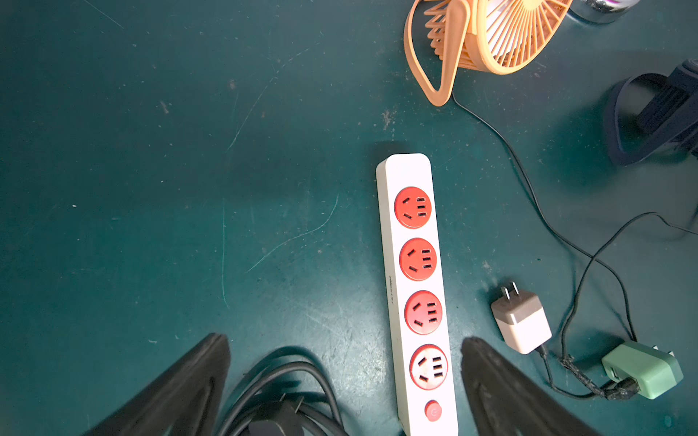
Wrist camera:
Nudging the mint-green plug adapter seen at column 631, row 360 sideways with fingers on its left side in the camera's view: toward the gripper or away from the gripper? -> away from the gripper
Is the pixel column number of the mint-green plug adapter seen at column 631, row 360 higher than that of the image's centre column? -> yes
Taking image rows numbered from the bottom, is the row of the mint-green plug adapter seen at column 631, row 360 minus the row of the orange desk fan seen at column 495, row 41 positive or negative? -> negative
